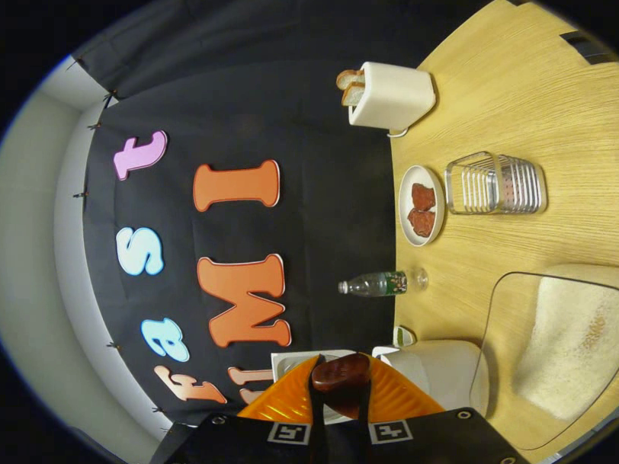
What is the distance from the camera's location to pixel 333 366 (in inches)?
3.72

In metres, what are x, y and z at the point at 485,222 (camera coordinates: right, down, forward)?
(0.310, -0.024, 0.351)

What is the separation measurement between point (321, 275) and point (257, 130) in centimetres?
59.7

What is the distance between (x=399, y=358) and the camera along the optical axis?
30.2 cm

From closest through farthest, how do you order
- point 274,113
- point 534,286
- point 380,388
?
point 380,388, point 534,286, point 274,113

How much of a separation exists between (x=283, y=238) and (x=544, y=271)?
70.3 cm

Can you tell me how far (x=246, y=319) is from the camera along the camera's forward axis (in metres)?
0.79

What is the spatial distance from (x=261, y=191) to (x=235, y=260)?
10.71 inches

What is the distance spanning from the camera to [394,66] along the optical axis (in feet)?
1.21

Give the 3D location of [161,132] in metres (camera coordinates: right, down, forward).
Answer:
(-0.579, -0.442, 0.743)

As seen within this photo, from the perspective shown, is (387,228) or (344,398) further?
(387,228)

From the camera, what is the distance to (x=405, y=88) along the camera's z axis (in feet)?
1.24

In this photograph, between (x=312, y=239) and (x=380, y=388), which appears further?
(x=312, y=239)

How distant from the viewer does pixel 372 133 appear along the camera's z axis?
0.76m

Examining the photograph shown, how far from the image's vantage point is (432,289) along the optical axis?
1.844 feet

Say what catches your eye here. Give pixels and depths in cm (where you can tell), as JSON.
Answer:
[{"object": "wooden spoon", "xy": [341, 372], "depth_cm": 8.9}, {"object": "plastic bottle", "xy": [373, 283], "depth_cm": 54.8}, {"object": "wire chopstick holder", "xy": [495, 184]}, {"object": "rice cooker", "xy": [441, 369]}]

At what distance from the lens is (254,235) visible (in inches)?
30.87

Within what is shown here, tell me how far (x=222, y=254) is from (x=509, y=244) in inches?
30.91
